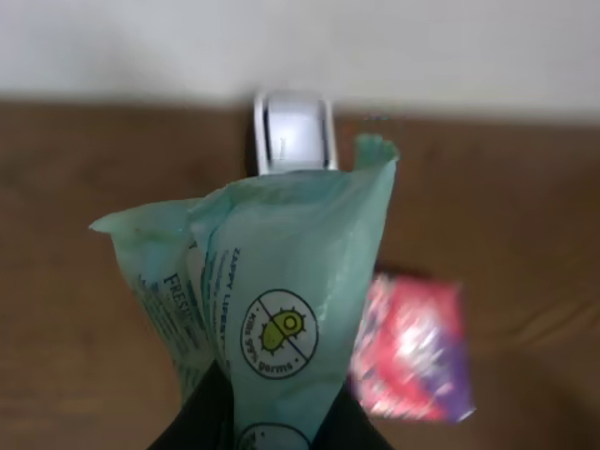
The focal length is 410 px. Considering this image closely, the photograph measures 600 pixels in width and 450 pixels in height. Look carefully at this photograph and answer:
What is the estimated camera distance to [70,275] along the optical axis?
0.38 m

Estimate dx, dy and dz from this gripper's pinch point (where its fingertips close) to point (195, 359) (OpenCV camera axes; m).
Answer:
(-0.018, 0.001, 0.009)

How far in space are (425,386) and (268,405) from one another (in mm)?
361

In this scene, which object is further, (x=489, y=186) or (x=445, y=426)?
(x=489, y=186)

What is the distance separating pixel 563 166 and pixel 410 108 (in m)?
0.26

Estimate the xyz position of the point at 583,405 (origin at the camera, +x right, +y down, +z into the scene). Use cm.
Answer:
(32.7, 21.0, 49.6)

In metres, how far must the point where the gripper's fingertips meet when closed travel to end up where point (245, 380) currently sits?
0.02

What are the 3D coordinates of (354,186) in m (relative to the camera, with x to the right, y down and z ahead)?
(0.011, -0.008, 0.089)

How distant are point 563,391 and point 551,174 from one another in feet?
1.05

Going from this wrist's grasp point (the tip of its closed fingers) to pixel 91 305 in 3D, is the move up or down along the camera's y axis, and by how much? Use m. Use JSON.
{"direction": "down", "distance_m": 0.043}

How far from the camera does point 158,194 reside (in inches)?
17.24

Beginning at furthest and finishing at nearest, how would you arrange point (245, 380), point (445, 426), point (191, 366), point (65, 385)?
point (445, 426), point (65, 385), point (191, 366), point (245, 380)

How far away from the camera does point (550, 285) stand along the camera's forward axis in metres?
0.56

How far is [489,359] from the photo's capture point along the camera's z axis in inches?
19.01

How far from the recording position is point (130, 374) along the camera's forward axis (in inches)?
14.23

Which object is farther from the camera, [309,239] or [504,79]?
[504,79]

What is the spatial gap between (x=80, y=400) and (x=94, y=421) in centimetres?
2.2

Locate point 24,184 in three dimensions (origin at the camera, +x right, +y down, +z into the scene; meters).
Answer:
(-0.287, -0.042, 0.397)

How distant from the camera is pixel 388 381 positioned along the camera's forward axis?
378 millimetres

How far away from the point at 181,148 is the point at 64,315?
8.76 inches

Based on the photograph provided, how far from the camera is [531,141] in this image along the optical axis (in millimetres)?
665

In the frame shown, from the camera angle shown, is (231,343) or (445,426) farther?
(445,426)

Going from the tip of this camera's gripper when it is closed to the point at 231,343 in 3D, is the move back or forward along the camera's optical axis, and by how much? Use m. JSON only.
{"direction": "back", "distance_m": 0.020}

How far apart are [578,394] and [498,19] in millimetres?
447

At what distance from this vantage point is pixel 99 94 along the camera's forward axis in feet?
1.49

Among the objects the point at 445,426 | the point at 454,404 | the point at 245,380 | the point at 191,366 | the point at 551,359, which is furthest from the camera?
the point at 551,359

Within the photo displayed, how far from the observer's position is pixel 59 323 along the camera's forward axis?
358mm
